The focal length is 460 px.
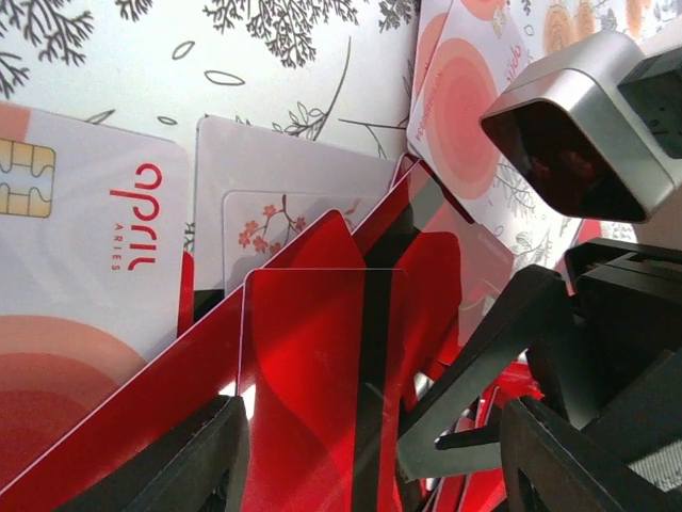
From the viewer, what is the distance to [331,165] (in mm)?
118

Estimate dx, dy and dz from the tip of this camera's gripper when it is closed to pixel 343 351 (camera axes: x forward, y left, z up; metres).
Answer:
(0.025, 0.007, 0.009)

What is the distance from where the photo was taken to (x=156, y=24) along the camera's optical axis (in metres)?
0.086

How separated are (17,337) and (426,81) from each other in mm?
124

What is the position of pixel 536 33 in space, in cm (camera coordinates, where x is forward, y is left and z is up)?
(19.8, -8.7, 9.9)

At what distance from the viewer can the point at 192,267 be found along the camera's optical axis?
0.309ft

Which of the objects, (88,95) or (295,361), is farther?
(295,361)

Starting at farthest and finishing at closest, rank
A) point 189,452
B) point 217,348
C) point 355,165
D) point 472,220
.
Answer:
point 472,220, point 355,165, point 217,348, point 189,452

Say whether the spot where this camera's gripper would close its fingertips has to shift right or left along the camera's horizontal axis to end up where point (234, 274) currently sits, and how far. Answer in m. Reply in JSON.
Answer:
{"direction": "left", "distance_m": 0.030}

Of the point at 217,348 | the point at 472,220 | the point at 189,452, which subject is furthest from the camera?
the point at 472,220

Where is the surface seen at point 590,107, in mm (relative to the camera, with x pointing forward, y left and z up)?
(98, -55, 33)

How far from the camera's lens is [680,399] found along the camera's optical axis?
0.280ft

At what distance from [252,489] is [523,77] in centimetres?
12.8

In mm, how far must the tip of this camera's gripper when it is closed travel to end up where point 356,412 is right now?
32

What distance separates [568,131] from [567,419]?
0.094m

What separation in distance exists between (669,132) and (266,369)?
0.102 meters

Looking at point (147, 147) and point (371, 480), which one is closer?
point (147, 147)

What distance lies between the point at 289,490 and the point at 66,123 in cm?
9.2

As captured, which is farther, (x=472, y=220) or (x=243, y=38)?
(x=472, y=220)

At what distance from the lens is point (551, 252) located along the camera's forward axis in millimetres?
227

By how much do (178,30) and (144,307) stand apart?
2.08 inches

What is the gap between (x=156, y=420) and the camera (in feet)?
0.293

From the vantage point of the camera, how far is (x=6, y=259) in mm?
73

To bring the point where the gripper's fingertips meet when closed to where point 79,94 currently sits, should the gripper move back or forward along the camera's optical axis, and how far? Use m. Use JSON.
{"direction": "back", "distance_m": 0.017}

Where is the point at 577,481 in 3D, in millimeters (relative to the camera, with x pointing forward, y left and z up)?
(59, -31, -30)

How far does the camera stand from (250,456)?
104mm

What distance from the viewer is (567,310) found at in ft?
0.470
